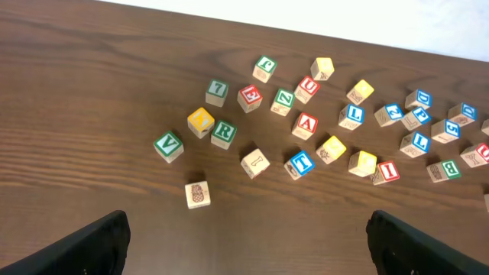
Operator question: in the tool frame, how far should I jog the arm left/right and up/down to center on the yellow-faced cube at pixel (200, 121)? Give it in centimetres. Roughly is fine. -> left 7 and down 7
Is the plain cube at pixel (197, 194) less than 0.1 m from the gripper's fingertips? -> no
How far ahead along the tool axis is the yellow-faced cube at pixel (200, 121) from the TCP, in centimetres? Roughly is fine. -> 27
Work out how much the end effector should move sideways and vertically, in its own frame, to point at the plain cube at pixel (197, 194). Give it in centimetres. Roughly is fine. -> left 6 and down 14
